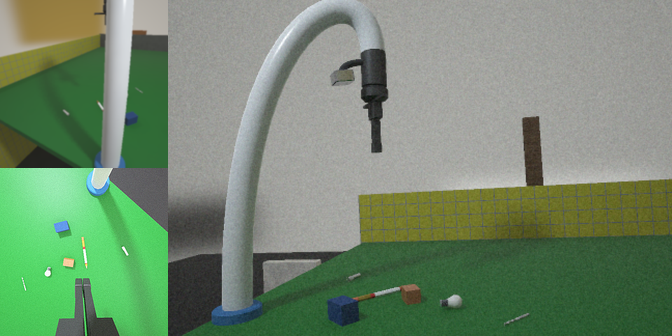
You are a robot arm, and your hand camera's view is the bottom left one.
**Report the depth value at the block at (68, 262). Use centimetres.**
approximately 43.6 centimetres

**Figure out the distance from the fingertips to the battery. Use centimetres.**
approximately 36.0 centimetres

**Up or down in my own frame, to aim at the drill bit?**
down

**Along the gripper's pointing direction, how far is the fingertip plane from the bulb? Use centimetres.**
approximately 29.0 centimetres

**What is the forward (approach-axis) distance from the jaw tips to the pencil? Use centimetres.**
approximately 30.3 centimetres

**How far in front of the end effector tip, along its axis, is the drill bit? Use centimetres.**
approximately 30.6 centimetres

